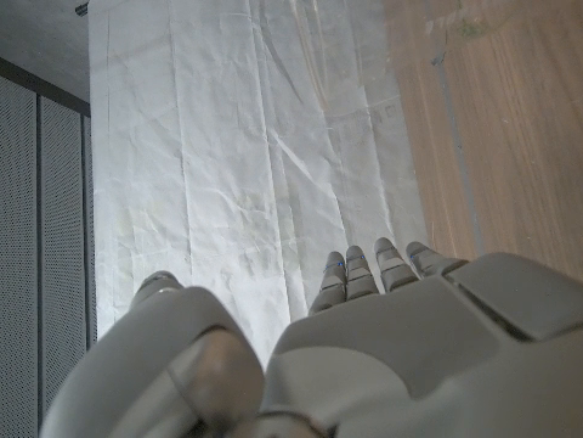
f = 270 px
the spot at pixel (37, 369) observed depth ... 1.160 m
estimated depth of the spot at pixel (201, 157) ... 0.720 m
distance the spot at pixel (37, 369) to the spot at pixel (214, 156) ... 1.172 m
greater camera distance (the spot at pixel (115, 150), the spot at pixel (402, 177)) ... the spot at pixel (115, 150)
